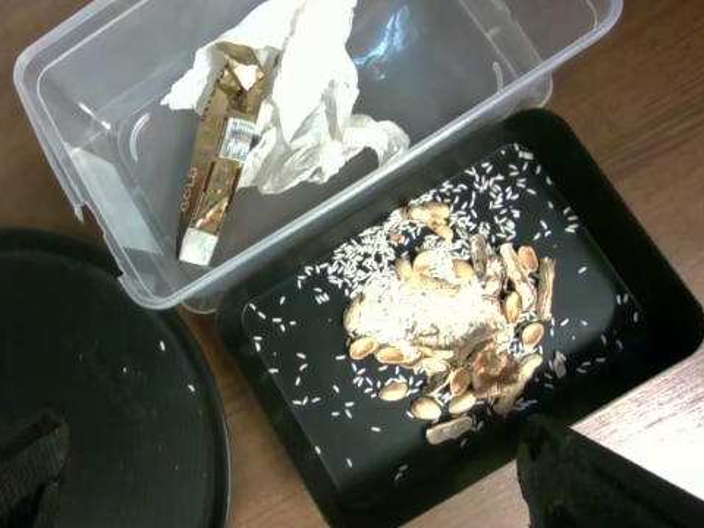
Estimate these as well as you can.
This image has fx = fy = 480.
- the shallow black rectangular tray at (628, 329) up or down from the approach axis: down
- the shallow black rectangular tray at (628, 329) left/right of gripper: right
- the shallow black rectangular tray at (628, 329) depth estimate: 32.8cm
